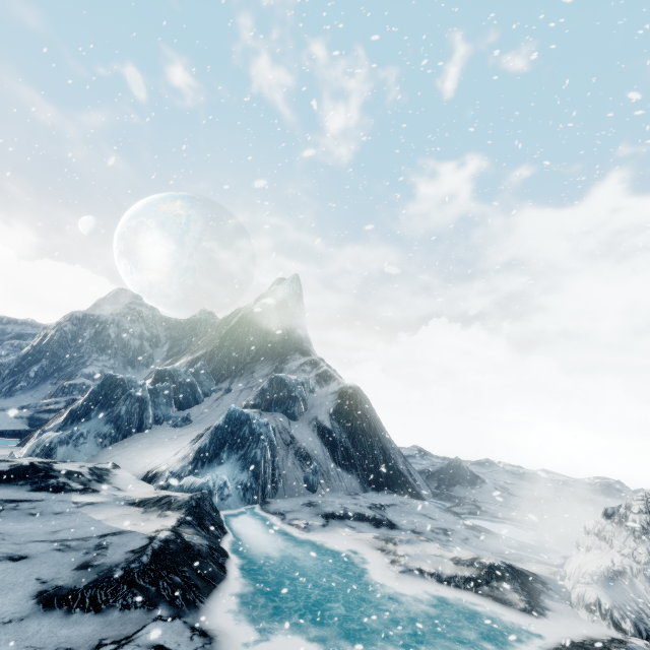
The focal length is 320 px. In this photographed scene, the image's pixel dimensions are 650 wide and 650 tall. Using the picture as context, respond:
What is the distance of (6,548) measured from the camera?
1015 centimetres

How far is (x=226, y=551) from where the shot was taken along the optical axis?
43.4ft

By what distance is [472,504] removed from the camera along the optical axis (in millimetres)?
29844

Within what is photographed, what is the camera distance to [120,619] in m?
8.09

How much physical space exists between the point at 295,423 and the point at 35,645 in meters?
25.9

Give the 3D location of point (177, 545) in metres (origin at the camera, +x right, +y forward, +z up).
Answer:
(-5.23, 11.49, -7.81)

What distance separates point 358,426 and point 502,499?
1870 centimetres

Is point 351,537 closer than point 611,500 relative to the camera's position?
Yes

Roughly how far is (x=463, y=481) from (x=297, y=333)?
99.8 feet

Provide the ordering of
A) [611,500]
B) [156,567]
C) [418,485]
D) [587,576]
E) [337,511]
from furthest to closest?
[611,500] > [418,485] > [337,511] > [587,576] > [156,567]

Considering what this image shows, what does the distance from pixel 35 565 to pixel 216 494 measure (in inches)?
431

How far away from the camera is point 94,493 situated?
17.0 metres

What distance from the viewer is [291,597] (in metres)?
11.1

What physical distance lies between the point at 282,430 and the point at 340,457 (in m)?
6.00

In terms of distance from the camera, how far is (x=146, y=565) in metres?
9.64

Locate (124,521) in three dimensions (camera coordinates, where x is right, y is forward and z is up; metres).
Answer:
(-8.63, 13.98, -8.46)

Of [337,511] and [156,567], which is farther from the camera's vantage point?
[337,511]

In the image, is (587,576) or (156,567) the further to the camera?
(587,576)

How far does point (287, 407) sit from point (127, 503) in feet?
60.8

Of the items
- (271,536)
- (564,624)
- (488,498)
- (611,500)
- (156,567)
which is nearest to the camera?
(156,567)

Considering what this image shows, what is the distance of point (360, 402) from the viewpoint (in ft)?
121

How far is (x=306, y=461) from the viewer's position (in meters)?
27.9

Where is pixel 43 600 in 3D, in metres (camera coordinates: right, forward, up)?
(-7.05, 8.13, -6.90)
